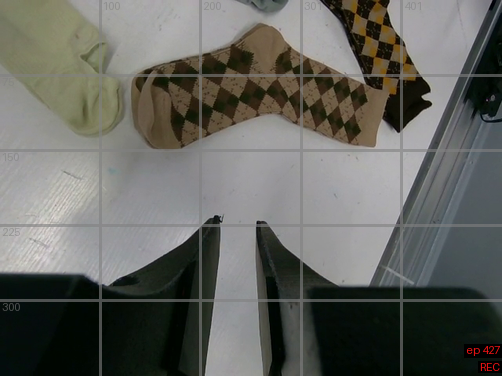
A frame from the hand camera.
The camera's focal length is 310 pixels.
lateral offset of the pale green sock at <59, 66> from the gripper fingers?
15.3 cm to the left
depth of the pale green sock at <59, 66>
25.0 cm
